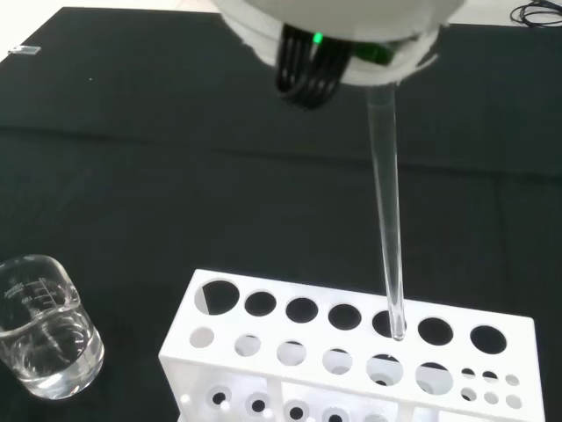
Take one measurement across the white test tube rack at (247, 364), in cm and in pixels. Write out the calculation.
Actual size ≈ 23.2 cm
Opposite edges: (162, 345), (536, 345)
Size in the image = 536 - 162 = 374 px
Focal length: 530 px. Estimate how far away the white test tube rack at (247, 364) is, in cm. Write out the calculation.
Depth = focal length · actual size / size in the image = 530 · 23.2 / 374 = 32.9 cm
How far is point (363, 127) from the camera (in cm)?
64.5
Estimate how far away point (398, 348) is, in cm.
33.6
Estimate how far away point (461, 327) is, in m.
0.344
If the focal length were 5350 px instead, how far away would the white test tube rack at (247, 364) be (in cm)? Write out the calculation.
Depth = focal length · actual size / size in the image = 5350 · 23.2 / 374 = 331.9 cm
